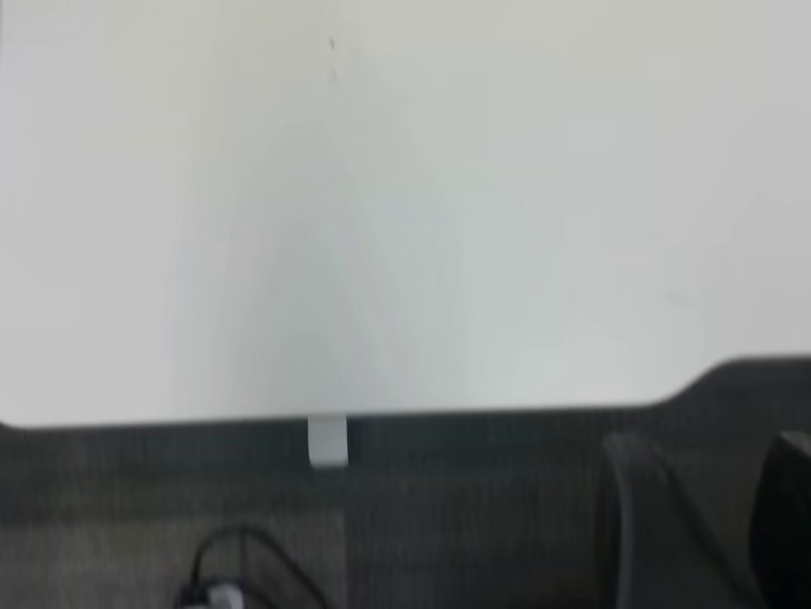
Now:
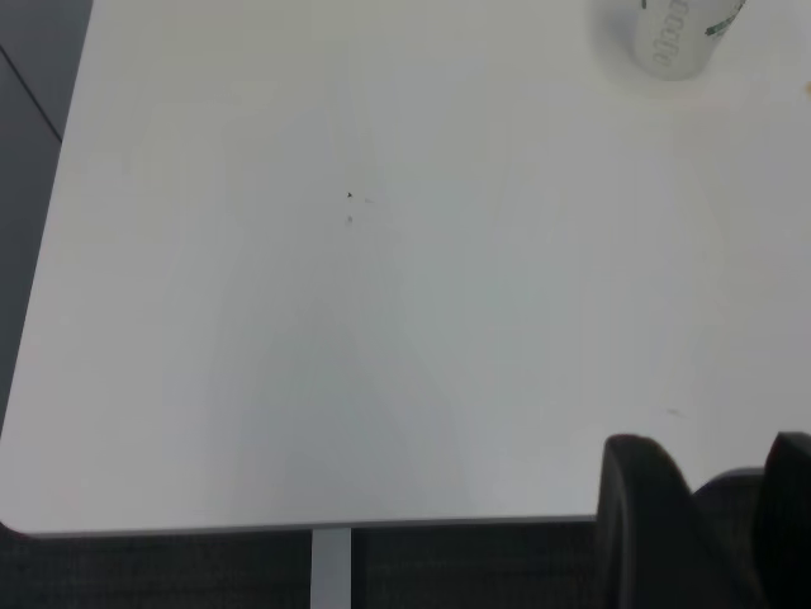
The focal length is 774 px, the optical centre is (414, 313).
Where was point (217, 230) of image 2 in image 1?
[185, 92]
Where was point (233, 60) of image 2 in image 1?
out of view
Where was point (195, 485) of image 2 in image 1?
[184, 376]
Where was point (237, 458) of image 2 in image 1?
[226, 348]
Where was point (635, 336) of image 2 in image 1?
[644, 213]
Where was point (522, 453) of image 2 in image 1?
[521, 341]
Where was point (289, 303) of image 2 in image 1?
[271, 179]
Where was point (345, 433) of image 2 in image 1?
[337, 321]
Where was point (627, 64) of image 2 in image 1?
out of view
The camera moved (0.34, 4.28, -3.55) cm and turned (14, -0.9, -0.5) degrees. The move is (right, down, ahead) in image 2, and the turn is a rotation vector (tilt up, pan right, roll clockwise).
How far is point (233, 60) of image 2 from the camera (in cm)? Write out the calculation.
Match in image 1: out of view, so can't triangulate
Estimated depth ≈ 62.4 cm
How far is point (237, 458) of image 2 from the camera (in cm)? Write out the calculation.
Match in image 1: (226, 348)
Lens distortion: small
With the camera's turn undone = (226, 348) rotated by (-14, 0.9, 0.5) degrees = (230, 541)
Shift in y = 541 - 458 = 83 px
Pixels from centre = 541 - 313 = 228 px
Depth = (focal length × move down - pixels from centre × move ahead) / shift = (774 × 4.28 - 228 × (-3.55)) / 83 = (3312.72 - (-809.4)) / 83 = 4122.12 / 83 = 49.7 cm
